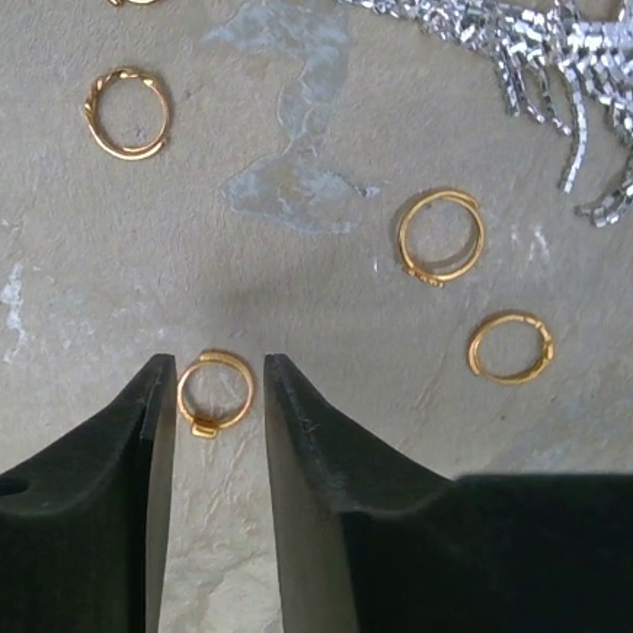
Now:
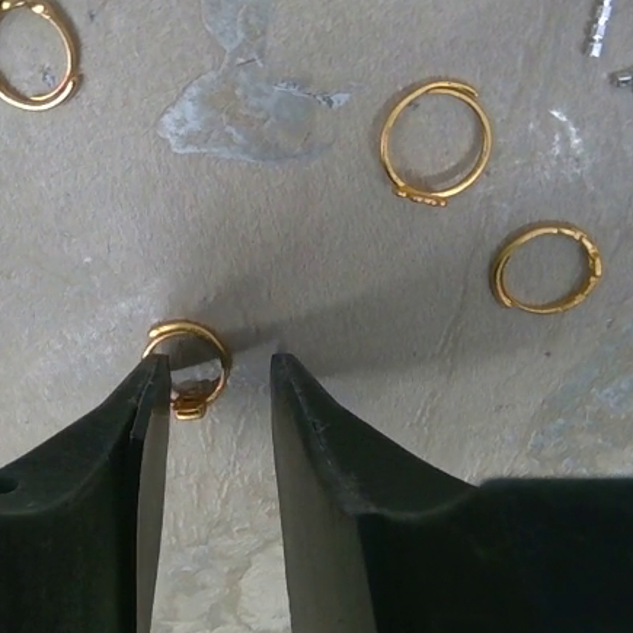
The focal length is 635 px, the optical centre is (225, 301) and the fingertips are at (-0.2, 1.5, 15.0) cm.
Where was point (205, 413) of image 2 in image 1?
[216, 435]
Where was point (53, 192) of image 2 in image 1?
[122, 227]
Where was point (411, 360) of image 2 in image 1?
[393, 409]
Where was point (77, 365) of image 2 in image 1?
[107, 378]
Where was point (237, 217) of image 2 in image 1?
[273, 271]
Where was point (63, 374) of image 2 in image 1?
[92, 384]
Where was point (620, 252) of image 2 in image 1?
[567, 342]
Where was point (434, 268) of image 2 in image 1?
[423, 335]
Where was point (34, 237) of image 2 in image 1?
[96, 262]
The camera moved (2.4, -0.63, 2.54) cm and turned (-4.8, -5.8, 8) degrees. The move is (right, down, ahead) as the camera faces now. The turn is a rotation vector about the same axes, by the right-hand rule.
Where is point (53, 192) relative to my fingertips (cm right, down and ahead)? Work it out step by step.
Match in image 1: (122, 227)
Lens distortion: small
With the camera's turn undone = (122, 227) rotated by (4.8, 5.8, -8) degrees = (173, 184)
Disparity in x = 173 - 53 = 120 px
Pixels from centre = 173 - 225 = -52 px
Depth = (focal length * move right - pixels from centre * move ahead) / disparity = (635 * 2.4 - (-52) * 2.54) / 120 = (1524 - (-132.08)) / 120 = 1656.08 / 120 = 13.8 cm
Right of the camera = (x - centre x) * depth / focal length = (53 - 225) * 13.8 / 635 = -3.7 cm
Down from the camera = (y - centre y) * depth / focal length = (192 - 301) * 13.8 / 635 = -2.4 cm
Offset = (right, down, depth) - fingertips = (-3.7, -2.4, 13.8) - (-0.2, 1.5, 15.0) = (-3.5, -3.9, -1.2) cm
Between the fingers? no
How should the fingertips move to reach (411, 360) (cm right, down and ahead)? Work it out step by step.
Match in image 1: (393, 409)
Lens distortion: small
With the camera's turn undone = (393, 409) rotated by (4.8, 5.8, -8) degrees = (472, 328)
Disparity in x = 472 - 411 = 61 px
Pixels from centre = 472 - 225 = 247 px
Depth = (focal length * move right - pixels from centre * move ahead) / disparity = (635 * 2.4 - 247 * 2.54) / 61 = (1524 - 627.38) / 61 = 896.62 / 61 = 14.7 cm
Right of the camera = (x - centre x) * depth / focal length = (411 - 225) * 14.7 / 635 = 4.3 cm
Down from the camera = (y - centre y) * depth / focal length = (360 - 301) * 14.7 / 635 = 1.4 cm
Offset = (right, down, depth) - fingertips = (4.3, 1.4, 14.7) - (-0.2, 1.5, 15.0) = (4.5, -0.1, -0.3) cm
Between the fingers? maybe
